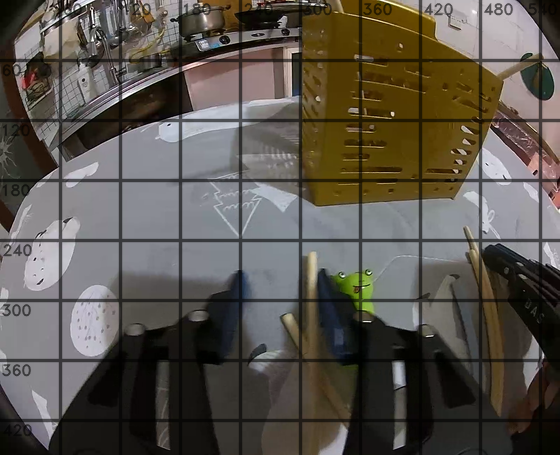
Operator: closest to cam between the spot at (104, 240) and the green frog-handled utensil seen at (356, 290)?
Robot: green frog-handled utensil seen at (356, 290)
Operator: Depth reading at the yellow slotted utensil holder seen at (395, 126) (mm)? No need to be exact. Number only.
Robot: 108
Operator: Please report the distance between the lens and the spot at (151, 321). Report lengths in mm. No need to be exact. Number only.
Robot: 107
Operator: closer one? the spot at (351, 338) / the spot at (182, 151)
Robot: spot at (351, 338)
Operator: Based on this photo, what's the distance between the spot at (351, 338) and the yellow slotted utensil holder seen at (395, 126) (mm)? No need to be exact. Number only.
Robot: 117
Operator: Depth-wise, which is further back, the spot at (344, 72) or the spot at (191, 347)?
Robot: spot at (344, 72)
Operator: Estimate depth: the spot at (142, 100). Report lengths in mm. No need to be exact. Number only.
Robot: 654
